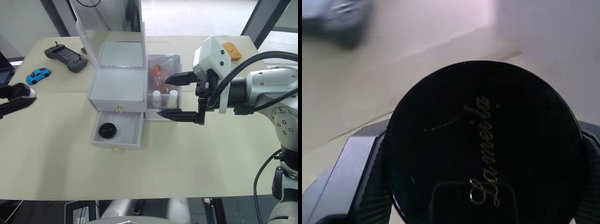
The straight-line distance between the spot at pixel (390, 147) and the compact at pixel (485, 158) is 2.4 centimetres.
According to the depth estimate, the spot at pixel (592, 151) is 7.3 centimetres from the camera.
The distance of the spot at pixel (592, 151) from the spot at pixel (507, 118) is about 2.2 centimetres.
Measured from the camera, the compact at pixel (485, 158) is 7.6 centimetres away.
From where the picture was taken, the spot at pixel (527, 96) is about 7.7 centimetres away.
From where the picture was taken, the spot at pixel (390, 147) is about 7.6 centimetres away.
